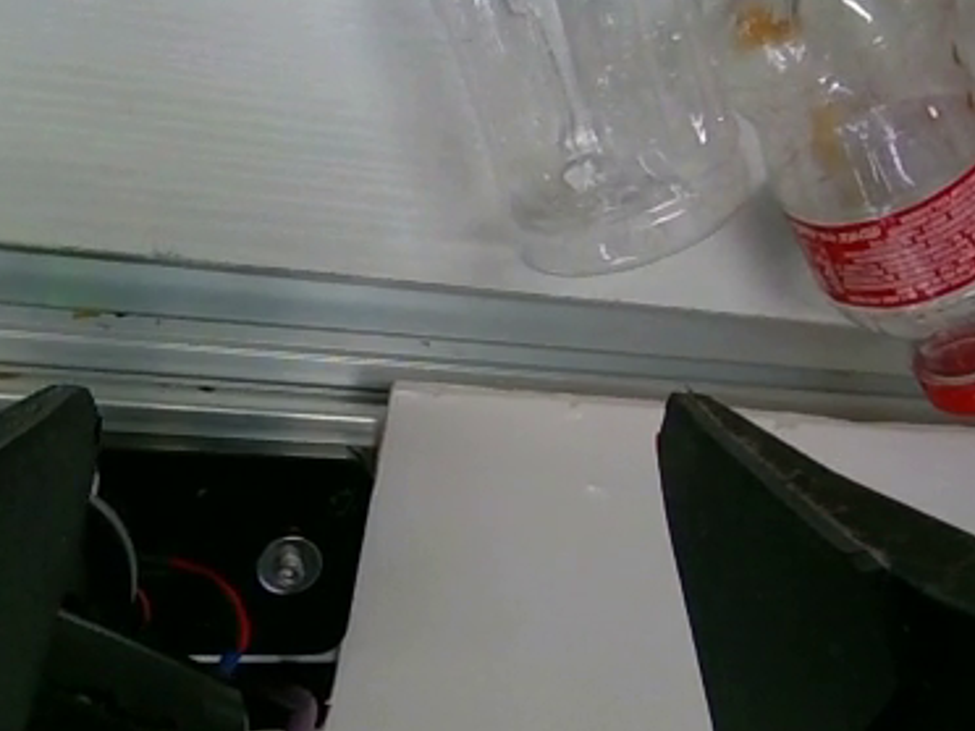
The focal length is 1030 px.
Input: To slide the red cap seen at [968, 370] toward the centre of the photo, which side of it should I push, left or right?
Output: right
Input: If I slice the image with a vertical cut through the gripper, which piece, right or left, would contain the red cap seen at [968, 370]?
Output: right
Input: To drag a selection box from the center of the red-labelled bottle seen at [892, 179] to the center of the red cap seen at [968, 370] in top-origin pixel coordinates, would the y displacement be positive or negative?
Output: positive
